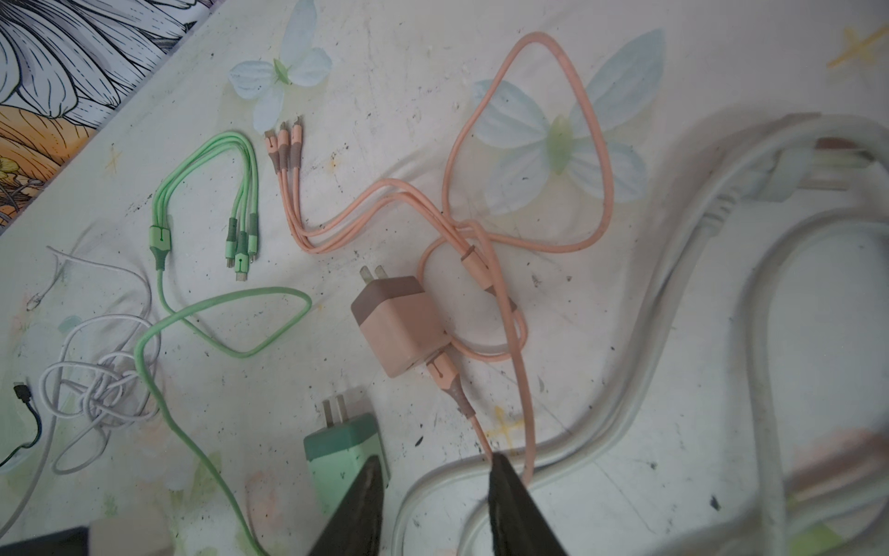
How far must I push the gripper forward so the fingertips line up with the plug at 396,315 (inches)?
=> Estimated 3.0 in.
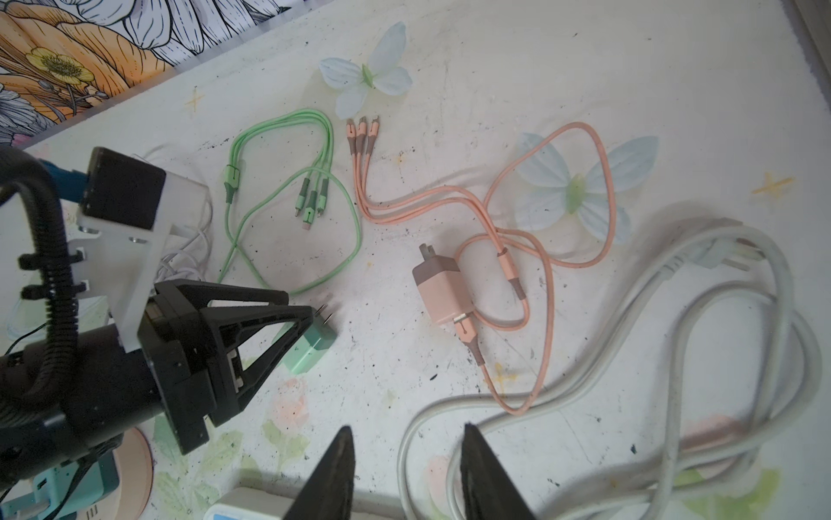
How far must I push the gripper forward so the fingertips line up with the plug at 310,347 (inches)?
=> Estimated 5.5 in.
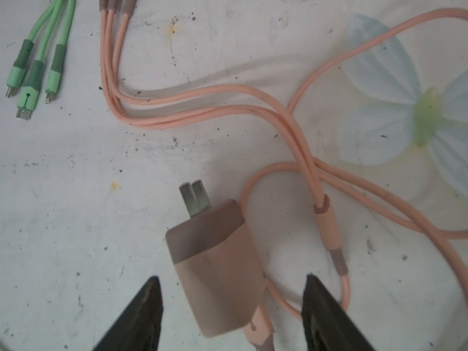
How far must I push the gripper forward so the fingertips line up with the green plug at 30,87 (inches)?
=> Estimated 4.3 in.
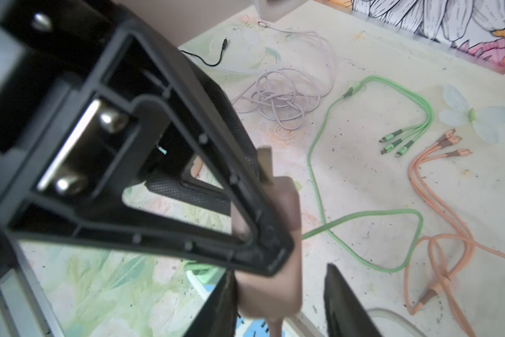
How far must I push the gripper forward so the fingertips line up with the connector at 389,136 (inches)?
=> Estimated 10.2 in.
